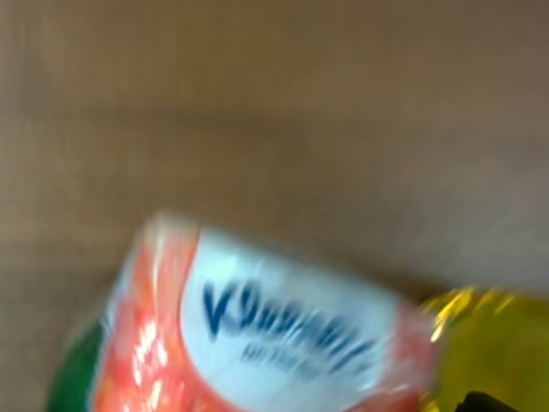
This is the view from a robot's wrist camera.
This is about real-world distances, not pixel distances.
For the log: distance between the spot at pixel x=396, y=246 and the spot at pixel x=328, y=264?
About 3.0 cm.
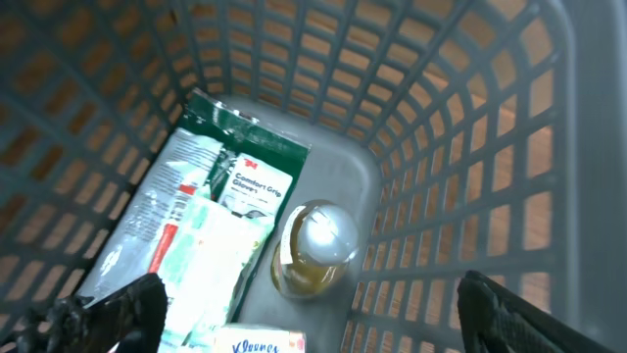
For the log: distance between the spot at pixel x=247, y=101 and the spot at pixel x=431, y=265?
About 25.0 cm.
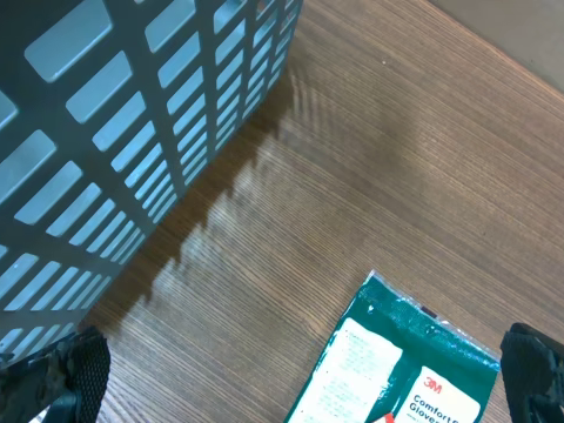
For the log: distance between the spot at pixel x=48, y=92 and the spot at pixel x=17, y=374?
About 7.8 cm.
